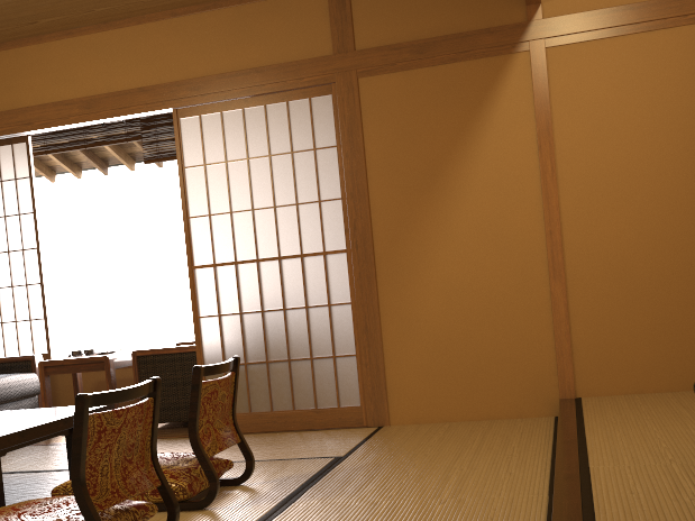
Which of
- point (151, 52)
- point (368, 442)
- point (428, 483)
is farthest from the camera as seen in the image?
point (151, 52)

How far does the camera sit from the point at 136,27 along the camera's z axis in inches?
233

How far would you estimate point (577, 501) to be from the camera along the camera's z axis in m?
2.93

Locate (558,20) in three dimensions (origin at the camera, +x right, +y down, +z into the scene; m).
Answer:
(1.08, -1.23, 5.39)

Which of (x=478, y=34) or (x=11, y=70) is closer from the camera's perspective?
(x=478, y=34)

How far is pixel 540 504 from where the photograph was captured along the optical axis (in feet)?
10.9

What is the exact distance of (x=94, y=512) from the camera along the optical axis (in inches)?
110

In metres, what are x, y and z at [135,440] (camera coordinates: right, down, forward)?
(-0.67, 0.57, 3.08)

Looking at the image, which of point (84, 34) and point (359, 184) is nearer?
point (359, 184)

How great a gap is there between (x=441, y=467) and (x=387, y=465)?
26 centimetres

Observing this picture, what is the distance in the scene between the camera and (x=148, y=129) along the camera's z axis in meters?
7.75

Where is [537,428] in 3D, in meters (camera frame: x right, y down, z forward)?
(0.94, 0.84, 5.02)

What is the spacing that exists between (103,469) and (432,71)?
331 cm

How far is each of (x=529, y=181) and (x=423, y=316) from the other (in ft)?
2.98

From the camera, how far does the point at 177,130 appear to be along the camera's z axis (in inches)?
231

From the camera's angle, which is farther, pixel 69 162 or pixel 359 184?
pixel 69 162

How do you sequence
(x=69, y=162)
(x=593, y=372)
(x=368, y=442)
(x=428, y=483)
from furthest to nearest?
(x=69, y=162)
(x=593, y=372)
(x=368, y=442)
(x=428, y=483)

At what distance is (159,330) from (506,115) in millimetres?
9548

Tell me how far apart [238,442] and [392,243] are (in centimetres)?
186

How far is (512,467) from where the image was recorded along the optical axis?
13.2ft

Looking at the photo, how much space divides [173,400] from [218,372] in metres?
2.49

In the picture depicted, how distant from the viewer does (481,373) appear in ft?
17.9

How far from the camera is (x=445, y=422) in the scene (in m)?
5.49
